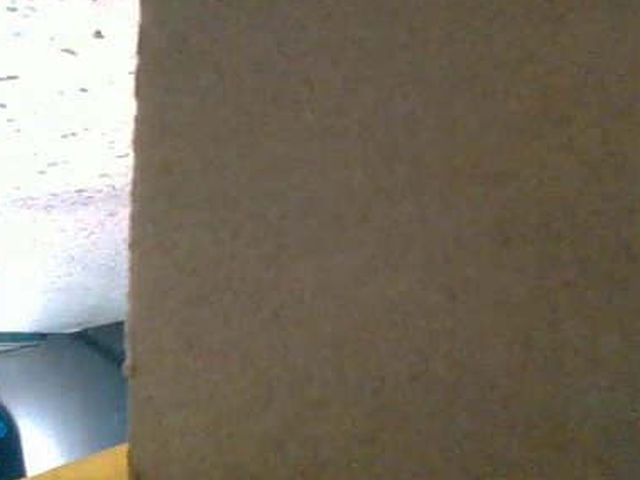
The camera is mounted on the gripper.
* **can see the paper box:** true
